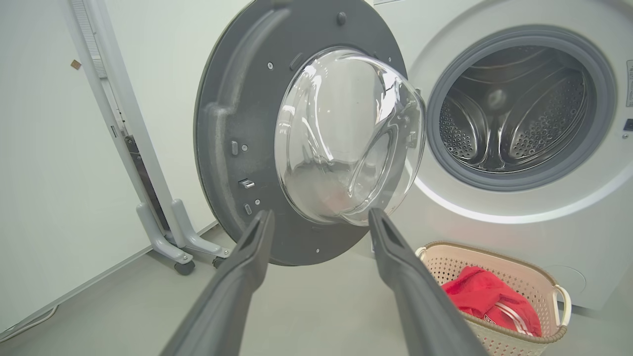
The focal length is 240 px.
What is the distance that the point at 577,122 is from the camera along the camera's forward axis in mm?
439

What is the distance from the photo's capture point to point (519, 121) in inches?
20.15

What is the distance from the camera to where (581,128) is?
439mm

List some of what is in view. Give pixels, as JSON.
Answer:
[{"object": "door", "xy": [237, 123]}]
